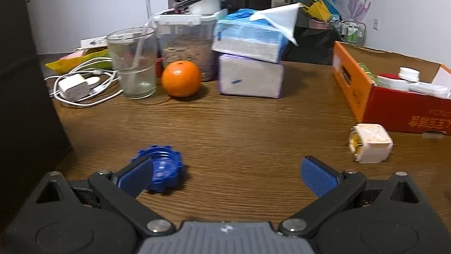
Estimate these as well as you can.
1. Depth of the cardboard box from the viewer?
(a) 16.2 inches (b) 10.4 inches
(b) 10.4 inches
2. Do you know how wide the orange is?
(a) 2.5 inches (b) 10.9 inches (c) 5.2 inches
(a) 2.5 inches
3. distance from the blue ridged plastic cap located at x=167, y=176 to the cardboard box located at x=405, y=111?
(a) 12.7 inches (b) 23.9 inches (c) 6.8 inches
(a) 12.7 inches
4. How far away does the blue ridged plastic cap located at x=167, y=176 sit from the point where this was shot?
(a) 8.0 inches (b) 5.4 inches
(a) 8.0 inches
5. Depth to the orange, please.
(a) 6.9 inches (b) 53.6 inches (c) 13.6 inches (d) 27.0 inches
(c) 13.6 inches
